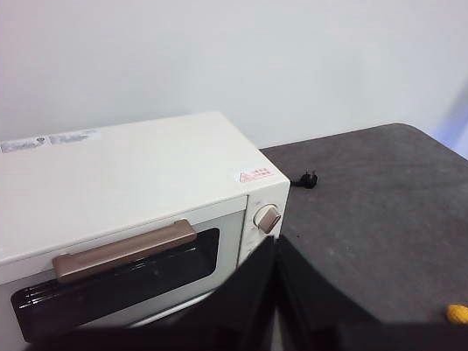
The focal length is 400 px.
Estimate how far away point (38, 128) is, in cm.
66.8
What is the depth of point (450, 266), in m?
0.72
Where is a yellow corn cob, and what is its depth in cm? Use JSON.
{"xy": [457, 314], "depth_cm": 59.9}
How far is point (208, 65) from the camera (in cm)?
76.6
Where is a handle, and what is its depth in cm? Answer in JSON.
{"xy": [77, 266], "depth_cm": 37.2}
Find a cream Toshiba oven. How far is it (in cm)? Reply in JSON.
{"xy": [122, 222], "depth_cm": 40.8}
